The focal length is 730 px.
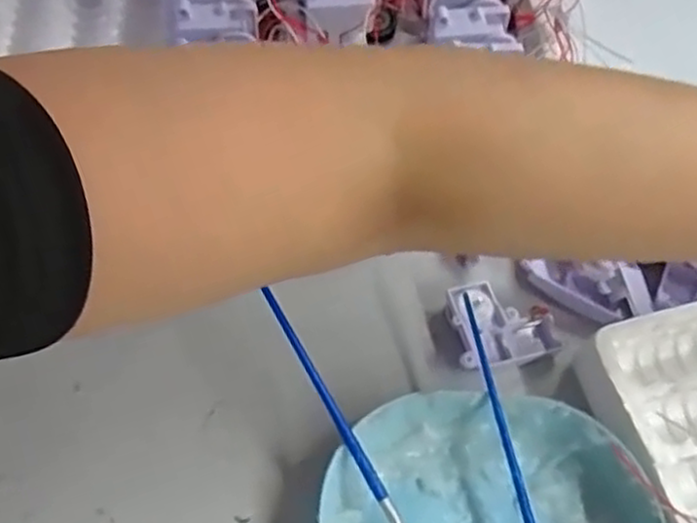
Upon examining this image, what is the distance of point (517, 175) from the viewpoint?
228 mm

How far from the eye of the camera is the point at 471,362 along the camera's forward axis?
12.93 inches

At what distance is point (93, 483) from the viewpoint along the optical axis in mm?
300

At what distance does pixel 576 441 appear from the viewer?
12.44 inches

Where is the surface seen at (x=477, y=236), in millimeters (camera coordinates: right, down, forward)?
(43, -9, 247)

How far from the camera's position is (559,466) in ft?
1.058

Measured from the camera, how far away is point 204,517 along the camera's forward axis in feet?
0.985

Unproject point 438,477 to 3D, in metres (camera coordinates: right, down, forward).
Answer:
(0.037, 0.091, 0.316)

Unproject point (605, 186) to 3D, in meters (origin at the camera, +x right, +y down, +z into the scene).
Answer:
(0.081, -0.024, 0.237)

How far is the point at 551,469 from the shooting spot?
0.322m

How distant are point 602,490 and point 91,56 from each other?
0.860ft

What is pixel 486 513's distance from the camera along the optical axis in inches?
12.39

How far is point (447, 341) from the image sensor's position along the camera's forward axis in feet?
1.140
